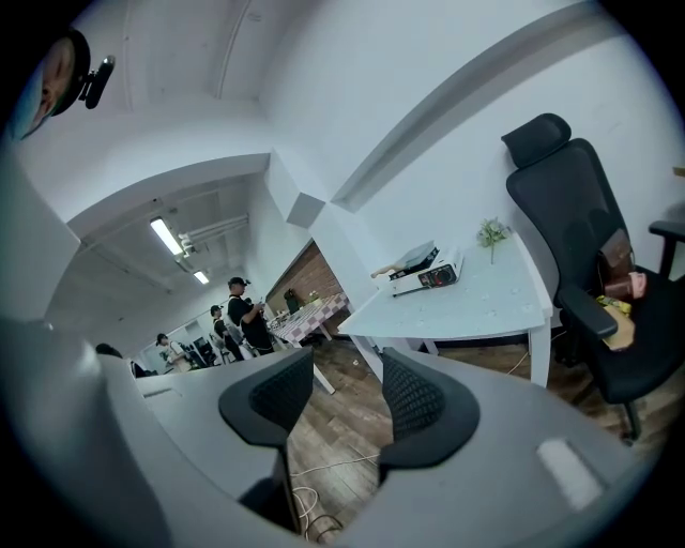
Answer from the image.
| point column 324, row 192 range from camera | 1125 millimeters |
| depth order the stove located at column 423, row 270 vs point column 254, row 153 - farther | point column 254, row 153 |
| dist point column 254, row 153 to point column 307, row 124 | 471 millimeters |
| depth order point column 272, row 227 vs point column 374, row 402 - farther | point column 272, row 227 |
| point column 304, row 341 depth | 3069 millimeters |
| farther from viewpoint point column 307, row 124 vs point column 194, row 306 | point column 194, row 306 |
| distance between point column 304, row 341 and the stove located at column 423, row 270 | 3071 millimeters |
